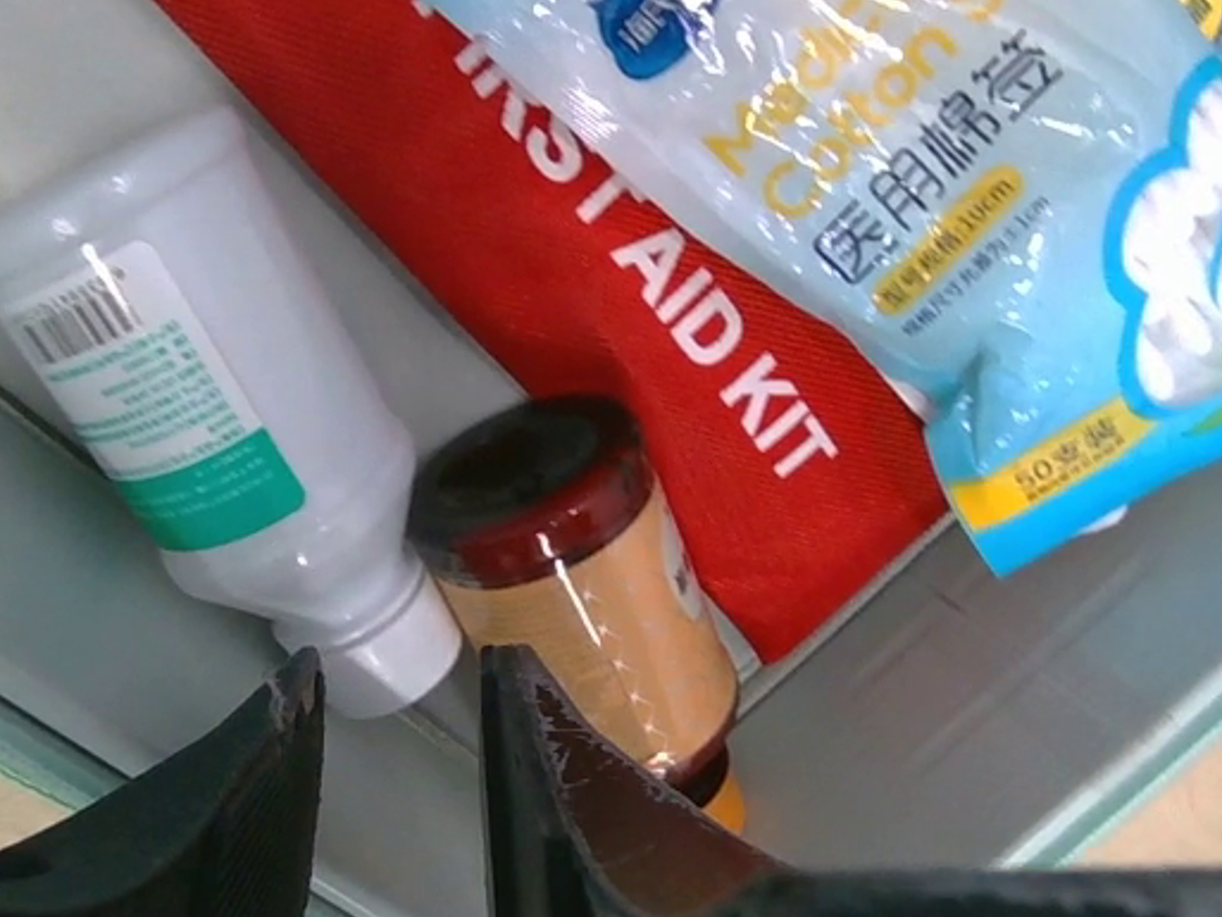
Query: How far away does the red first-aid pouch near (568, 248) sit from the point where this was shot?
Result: 17.4 cm
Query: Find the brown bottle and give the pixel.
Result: (580, 558)
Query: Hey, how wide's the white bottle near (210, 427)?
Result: 4.2 cm
